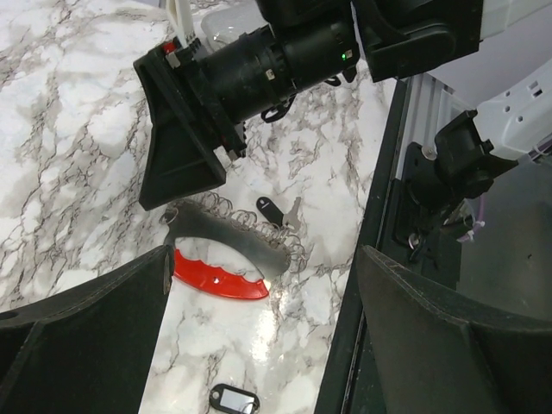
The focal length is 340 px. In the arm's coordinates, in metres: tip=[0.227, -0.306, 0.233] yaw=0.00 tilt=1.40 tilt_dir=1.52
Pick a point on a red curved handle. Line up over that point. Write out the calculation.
Red curved handle: at (205, 278)
Where the gripper would land: (200, 334)
Offset right in the image: about -0.001 m
Offset up in the image: about 0.055 m
Image right, in the arm's axes = (cos(yaw), sin(yaw)) = (cos(0.00), sin(0.00)) = (1.000, 0.000)
Image up, in the arm's axes = (-sin(yaw), cos(yaw)) = (0.000, 1.000)
Move = offset right * image right + offset up * image up = -0.001 * (1.000, 0.000) + 0.055 * (0.000, 1.000) = (-0.001, 0.055) m
Target = tip + move = (0.227, -0.306) + (-0.001, 0.055) = (0.226, -0.251) m
Distance to move = sqrt((-0.001)^2 + 0.055^2) = 0.055 m
Lined up before moving (within 0.02 m)? 0.055 >= 0.02, so no
